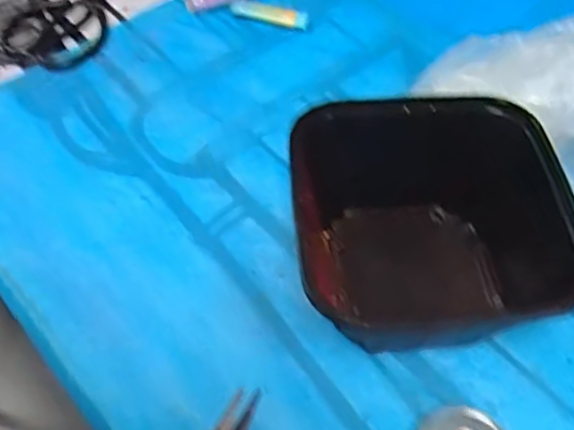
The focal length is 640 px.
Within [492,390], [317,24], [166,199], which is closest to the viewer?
[492,390]

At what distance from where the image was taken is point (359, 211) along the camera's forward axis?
52.8 cm

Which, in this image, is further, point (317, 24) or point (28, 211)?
point (317, 24)

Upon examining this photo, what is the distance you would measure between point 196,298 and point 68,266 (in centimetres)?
11.0

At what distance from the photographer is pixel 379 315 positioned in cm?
48.6

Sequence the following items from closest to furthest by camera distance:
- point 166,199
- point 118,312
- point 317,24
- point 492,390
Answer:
point 492,390
point 118,312
point 166,199
point 317,24

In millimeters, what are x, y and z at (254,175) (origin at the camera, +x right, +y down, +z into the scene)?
(-29, -35, 577)

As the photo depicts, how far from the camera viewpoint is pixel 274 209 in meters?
0.55

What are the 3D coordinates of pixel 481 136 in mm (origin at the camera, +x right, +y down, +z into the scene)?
(146, -59, 482)

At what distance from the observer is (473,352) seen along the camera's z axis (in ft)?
1.52

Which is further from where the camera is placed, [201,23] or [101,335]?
[201,23]

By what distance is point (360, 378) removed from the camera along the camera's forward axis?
0.45 m

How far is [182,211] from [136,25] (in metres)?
0.27

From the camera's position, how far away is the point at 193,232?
0.53m

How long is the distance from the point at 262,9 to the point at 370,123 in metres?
0.29

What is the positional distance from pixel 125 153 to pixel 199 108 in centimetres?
8.3

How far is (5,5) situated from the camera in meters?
0.74

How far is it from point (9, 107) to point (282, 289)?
1.099 feet

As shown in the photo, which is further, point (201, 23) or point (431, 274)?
point (201, 23)

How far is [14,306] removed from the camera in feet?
1.66

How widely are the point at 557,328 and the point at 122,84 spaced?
1.495ft

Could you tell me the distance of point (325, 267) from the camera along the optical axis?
1.664ft

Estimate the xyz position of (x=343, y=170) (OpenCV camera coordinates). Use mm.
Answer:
(45, -35, 505)
